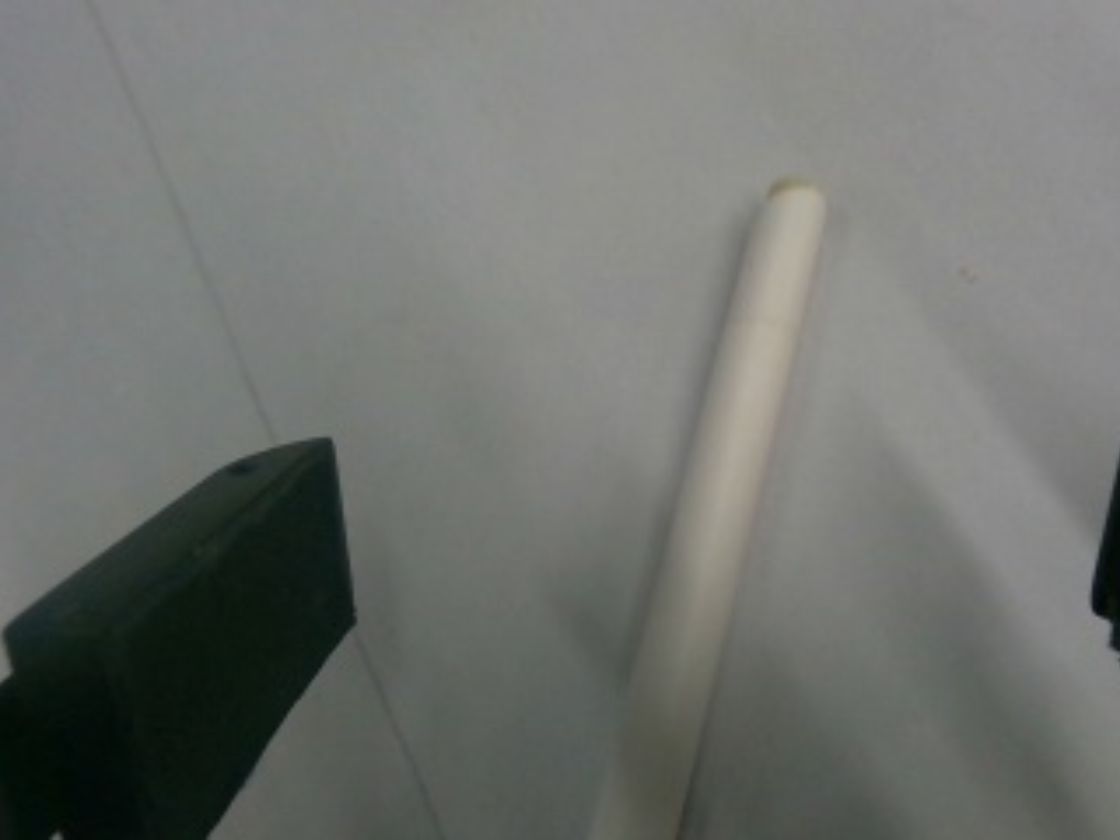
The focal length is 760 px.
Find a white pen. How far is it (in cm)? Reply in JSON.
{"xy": [722, 509], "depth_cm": 12.4}
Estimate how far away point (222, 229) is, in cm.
14.8
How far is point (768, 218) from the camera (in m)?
0.14
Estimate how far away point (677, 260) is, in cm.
14.2
